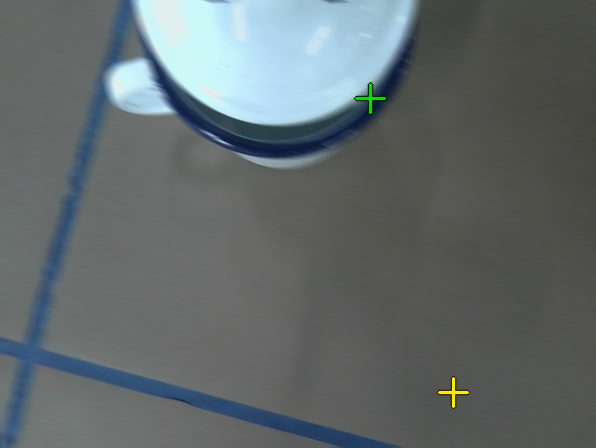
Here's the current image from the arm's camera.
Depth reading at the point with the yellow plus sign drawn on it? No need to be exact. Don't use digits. Eleven inches
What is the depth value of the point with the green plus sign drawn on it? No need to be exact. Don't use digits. Seven inches
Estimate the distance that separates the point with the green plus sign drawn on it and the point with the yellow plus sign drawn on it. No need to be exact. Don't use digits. Eight inches
